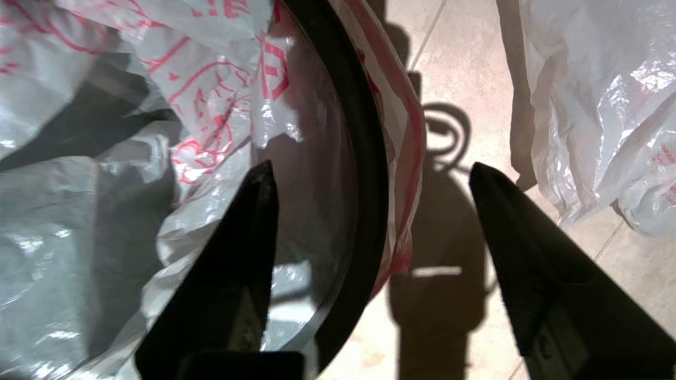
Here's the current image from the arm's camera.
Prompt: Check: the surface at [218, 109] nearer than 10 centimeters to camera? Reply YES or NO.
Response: NO.

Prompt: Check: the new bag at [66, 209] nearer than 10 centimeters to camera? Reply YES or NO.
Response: NO.

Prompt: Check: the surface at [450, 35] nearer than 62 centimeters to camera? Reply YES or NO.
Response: YES.

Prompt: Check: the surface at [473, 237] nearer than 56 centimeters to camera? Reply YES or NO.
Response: YES.

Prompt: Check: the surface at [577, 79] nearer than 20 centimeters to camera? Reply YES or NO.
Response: NO.

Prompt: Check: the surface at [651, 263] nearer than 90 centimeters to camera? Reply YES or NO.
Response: YES.

